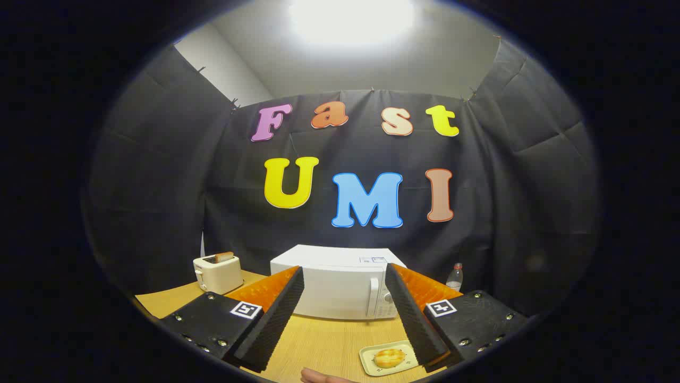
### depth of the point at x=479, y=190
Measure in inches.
28.4

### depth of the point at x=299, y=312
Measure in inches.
17.0

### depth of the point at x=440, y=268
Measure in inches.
27.5

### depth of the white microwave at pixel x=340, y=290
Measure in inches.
16.9

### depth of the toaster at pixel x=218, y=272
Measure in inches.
18.4

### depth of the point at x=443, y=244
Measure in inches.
28.2

